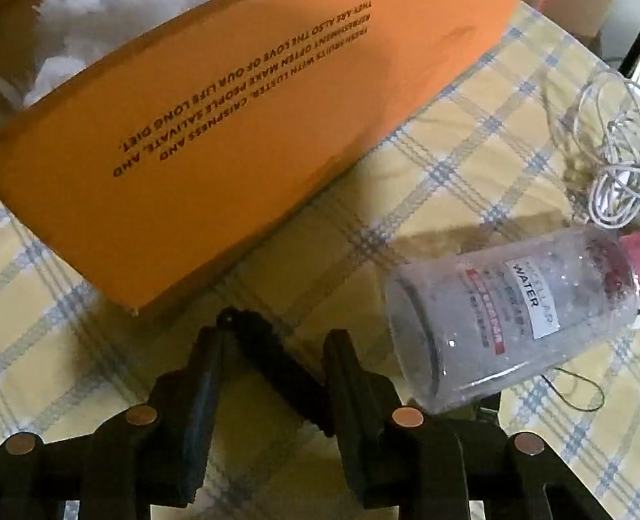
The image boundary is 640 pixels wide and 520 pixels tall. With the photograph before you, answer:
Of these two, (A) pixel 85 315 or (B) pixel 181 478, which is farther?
(A) pixel 85 315

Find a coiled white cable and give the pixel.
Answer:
[621, 165]

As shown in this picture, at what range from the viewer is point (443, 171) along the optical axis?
0.515 ft

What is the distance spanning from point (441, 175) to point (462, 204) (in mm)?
14

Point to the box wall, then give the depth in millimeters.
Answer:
(283,112), 84 millimeters

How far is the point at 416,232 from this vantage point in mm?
145

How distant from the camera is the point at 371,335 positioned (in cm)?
13.0

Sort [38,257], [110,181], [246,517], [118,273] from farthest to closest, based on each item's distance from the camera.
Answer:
[38,257]
[246,517]
[118,273]
[110,181]

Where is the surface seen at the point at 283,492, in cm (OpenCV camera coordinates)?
(-0.9, 6.9, 10.7)

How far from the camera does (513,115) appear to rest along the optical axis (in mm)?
176

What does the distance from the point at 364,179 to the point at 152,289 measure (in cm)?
8.7

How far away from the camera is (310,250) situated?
138 mm

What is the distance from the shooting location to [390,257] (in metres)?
0.14

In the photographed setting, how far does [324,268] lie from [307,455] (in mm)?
61

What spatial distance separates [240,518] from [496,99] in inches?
8.07

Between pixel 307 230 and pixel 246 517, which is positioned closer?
pixel 246 517

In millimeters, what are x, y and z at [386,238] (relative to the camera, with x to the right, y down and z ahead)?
(24, -8, 143)

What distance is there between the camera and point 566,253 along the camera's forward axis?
0.12 meters

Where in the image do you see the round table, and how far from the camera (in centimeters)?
(18, 258), 12.2 centimeters

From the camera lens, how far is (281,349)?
0.403ft
